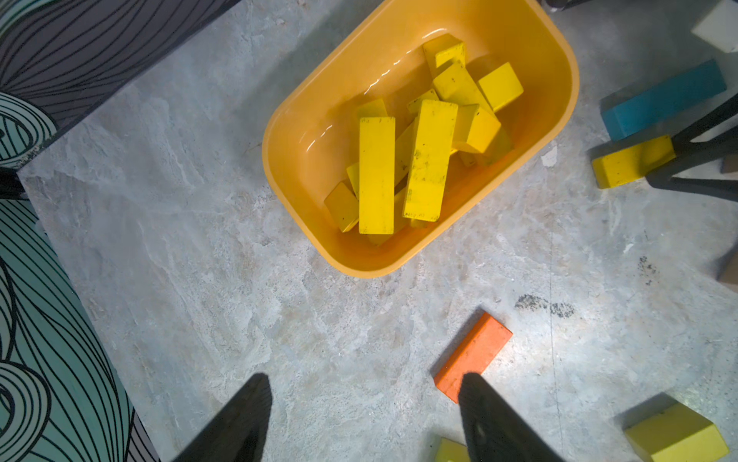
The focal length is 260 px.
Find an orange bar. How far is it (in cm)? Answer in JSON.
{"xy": [475, 352], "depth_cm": 25.9}
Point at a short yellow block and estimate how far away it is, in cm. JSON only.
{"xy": [631, 161], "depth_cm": 24.1}
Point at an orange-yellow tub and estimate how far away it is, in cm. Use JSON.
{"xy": [304, 121], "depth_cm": 24.6}
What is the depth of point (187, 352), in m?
0.308
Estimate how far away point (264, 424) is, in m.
0.089
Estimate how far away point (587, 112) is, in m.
0.255
